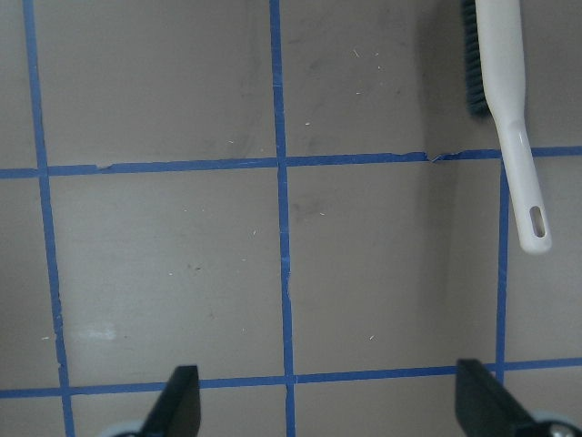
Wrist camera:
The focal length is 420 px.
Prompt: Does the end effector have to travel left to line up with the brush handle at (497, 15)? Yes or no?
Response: no

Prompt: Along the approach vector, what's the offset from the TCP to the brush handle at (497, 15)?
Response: about 0.243 m

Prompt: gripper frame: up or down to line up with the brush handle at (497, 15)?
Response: up

